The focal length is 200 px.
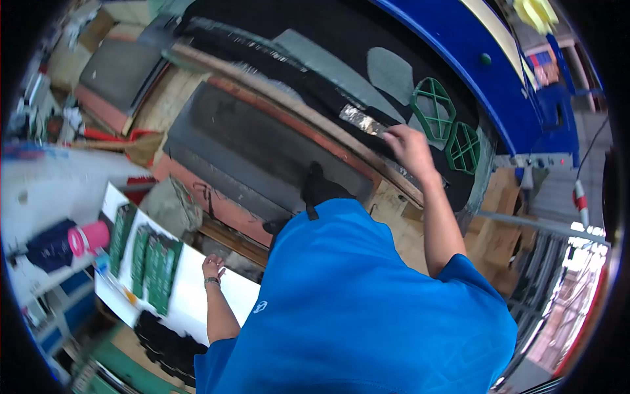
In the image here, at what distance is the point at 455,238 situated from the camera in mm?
334

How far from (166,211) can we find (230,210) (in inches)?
19.80

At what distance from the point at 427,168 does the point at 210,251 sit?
129.1 centimetres

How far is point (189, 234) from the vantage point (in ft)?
3.405

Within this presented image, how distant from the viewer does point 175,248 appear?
2.191 ft

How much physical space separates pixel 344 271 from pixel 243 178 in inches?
48.82

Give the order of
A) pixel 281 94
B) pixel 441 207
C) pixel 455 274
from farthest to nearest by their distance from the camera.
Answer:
pixel 281 94 > pixel 441 207 > pixel 455 274

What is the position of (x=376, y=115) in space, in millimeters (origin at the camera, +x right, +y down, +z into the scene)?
(195, -245, 544)

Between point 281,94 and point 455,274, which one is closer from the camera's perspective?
point 455,274

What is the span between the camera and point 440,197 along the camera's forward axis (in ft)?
1.183

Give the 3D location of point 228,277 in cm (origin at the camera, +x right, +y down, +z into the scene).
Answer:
(-35.4, 34.5, 77.1)

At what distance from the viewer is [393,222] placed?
1695 mm

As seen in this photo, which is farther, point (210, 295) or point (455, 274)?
point (210, 295)

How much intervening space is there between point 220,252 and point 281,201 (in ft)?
1.816

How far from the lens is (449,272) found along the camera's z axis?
26.8 centimetres

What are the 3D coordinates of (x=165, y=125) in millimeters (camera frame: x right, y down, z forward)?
(-1193, -592, 1262)

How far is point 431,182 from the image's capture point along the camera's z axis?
0.370 metres

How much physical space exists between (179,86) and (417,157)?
69.99 inches

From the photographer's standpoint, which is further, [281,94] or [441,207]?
[281,94]

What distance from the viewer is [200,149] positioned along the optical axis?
1276mm

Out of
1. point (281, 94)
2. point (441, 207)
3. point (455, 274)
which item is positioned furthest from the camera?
point (281, 94)

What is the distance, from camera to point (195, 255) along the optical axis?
74.3 centimetres

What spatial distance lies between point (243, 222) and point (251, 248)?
19.4cm
